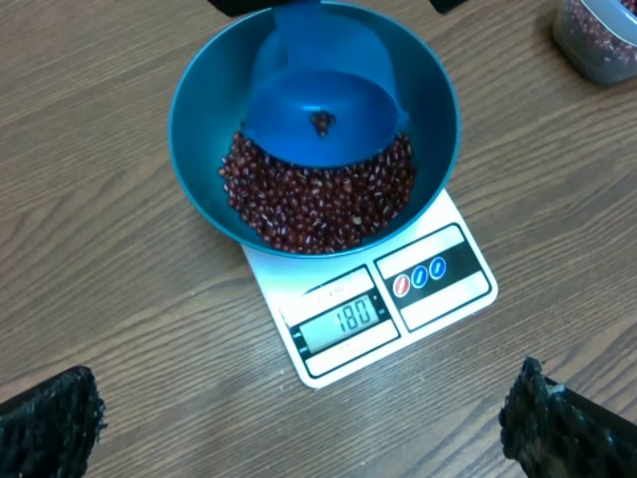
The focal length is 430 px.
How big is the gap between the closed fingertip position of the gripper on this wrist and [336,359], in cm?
20.2

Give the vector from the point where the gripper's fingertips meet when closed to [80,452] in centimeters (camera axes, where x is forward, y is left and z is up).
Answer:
(-0.7, 4.7, -1.1)

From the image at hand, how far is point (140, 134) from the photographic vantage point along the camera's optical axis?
0.362 metres

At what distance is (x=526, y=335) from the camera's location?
12.15 inches

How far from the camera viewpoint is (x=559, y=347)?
0.306 metres

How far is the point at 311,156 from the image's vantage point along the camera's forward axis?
11.20 inches

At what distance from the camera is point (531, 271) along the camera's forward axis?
32.2 centimetres

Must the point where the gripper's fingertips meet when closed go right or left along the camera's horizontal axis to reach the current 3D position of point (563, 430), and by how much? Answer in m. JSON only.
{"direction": "right", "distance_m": 0.048}

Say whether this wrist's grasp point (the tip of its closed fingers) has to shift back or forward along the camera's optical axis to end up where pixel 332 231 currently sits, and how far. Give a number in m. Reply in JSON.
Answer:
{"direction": "forward", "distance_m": 0.188}

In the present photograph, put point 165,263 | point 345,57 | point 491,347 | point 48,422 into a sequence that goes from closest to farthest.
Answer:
point 48,422
point 345,57
point 491,347
point 165,263

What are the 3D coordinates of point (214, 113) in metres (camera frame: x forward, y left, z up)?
(0.288, 0.070, 0.084)

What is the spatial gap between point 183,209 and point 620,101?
1.227ft

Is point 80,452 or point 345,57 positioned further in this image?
point 345,57

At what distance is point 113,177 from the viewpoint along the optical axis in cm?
35.1

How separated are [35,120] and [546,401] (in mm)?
428

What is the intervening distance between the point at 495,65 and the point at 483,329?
0.229 meters

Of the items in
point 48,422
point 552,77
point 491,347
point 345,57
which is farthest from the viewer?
point 552,77

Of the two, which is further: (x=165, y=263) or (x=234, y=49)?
(x=165, y=263)

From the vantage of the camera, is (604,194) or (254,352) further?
(604,194)

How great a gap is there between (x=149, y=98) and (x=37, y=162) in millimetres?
107

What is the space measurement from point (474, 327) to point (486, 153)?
0.463 ft

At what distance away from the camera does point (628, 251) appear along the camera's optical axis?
32.6 centimetres

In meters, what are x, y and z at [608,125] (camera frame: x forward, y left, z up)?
(0.358, -0.240, 0.094)

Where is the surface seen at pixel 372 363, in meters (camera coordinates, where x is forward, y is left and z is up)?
(0.304, -0.038, -0.087)

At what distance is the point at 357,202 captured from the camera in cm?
28.7

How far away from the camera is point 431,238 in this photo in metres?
0.310

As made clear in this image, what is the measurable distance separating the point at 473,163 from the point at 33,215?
14.05 inches
